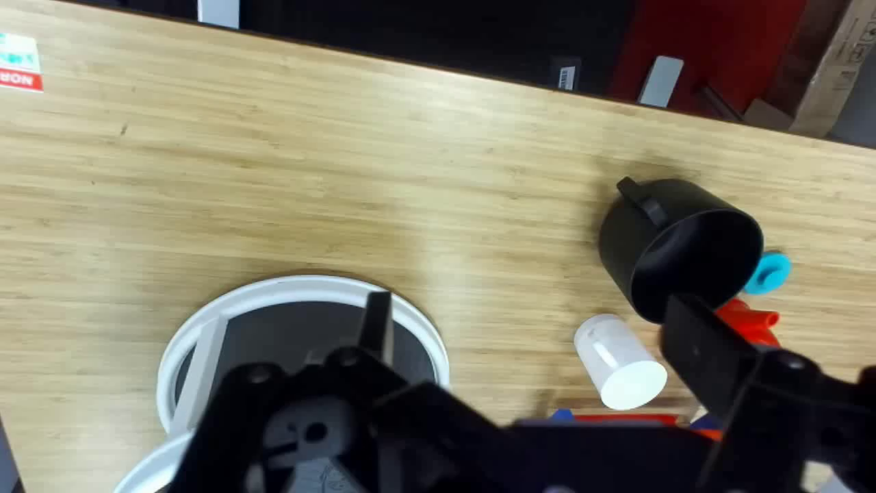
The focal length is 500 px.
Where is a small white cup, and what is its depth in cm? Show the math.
Position in the image: (627, 375)
Edges: (593, 382), (640, 341)
Apparent size = sqrt((640 - 593)**2 + (382 - 341)**2) = 62 px
True size ~ 6.7 cm
Depth = focal length * true size / apparent size = 500 * 6.7 / 62 = 54.0 cm
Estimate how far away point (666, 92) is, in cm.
141.9
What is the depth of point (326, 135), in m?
0.423
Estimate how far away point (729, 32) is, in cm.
136.2
